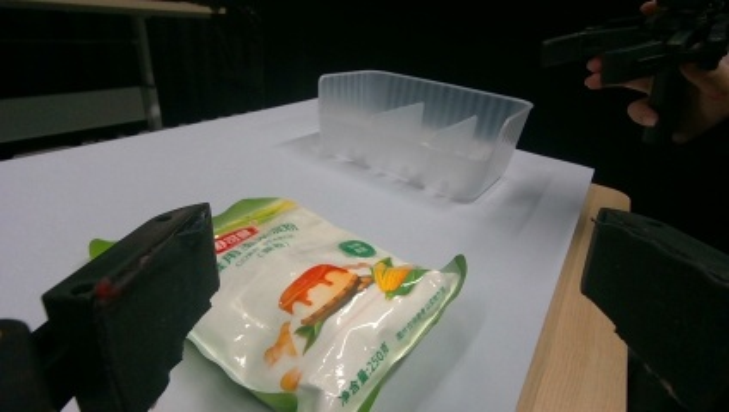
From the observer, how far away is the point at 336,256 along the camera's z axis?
23.0 cm

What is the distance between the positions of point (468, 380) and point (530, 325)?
0.069 m

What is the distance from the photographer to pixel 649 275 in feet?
0.223

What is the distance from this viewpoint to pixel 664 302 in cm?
6.5

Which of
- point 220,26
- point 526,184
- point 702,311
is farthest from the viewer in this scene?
point 220,26

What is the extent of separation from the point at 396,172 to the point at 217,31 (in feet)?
6.843

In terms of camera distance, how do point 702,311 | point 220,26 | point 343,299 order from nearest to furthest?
point 702,311 < point 343,299 < point 220,26

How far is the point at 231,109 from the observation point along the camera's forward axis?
8.197 feet

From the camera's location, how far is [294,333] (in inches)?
7.06

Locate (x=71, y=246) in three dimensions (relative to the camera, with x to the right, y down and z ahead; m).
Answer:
(-0.215, 0.029, 0.271)

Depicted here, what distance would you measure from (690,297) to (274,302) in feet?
0.563

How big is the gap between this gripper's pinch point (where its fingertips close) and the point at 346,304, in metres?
0.088

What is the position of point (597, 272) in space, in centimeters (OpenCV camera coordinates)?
(5.0, 1.4, 8.0)

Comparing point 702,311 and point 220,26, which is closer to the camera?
point 702,311

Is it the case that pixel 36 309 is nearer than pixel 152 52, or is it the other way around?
pixel 36 309

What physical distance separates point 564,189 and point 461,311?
284 millimetres

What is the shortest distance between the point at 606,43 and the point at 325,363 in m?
0.368

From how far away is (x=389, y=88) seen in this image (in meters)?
0.540

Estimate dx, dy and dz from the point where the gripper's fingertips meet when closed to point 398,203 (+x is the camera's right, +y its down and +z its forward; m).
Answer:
(0.024, -0.010, 0.268)

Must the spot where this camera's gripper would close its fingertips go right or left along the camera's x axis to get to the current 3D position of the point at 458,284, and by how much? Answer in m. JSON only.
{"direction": "right", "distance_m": 0.046}

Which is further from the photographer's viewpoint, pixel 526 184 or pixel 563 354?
pixel 526 184

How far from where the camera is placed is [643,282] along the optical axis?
69 mm

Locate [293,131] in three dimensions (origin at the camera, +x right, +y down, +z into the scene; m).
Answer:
(-0.106, -0.112, 0.555)

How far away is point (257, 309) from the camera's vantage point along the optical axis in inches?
7.71

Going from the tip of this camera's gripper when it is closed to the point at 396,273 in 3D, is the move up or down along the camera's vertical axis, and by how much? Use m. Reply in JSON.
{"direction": "down", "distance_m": 0.031}

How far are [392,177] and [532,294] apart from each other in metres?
0.210

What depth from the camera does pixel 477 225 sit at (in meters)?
0.356
